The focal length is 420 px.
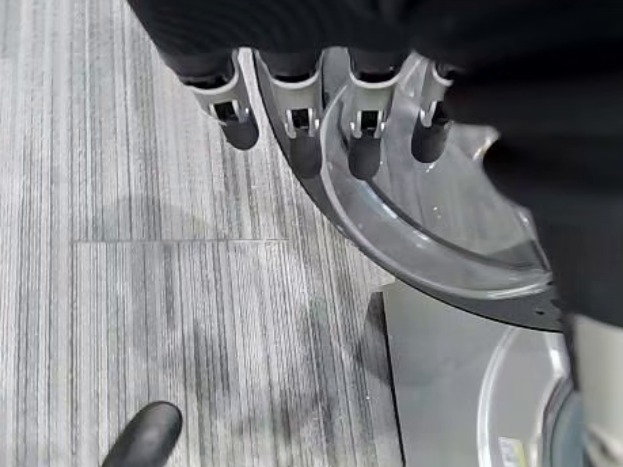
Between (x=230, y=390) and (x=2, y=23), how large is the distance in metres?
0.63

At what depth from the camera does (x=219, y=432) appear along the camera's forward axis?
0.62 metres

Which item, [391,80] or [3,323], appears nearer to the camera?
[391,80]

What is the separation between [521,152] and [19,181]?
689 mm

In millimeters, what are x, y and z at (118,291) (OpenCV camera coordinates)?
(-265, 81, 616)

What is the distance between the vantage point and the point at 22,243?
59.1 cm

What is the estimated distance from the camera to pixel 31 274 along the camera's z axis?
58.6 centimetres

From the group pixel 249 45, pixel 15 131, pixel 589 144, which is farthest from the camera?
pixel 15 131

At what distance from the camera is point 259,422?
648mm

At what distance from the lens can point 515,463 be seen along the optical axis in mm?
482

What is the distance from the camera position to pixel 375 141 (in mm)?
175

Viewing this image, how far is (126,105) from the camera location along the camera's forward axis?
68.4 cm

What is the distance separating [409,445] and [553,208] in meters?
0.71

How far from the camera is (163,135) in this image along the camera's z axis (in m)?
0.69

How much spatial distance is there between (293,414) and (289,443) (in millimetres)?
40

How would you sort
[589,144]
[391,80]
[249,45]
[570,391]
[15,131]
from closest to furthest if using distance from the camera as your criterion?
[589,144], [249,45], [391,80], [570,391], [15,131]

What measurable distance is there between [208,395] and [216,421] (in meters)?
0.04

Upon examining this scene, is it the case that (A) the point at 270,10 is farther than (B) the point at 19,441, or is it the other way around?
(B) the point at 19,441

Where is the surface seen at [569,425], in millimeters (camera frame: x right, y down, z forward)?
(288, 215, 458)

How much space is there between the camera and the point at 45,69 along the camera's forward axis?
0.66 metres

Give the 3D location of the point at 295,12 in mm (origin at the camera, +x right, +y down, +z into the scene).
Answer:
(-3, -40, 77)

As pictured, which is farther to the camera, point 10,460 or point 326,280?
point 326,280

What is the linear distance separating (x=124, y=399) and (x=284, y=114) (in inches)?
21.86
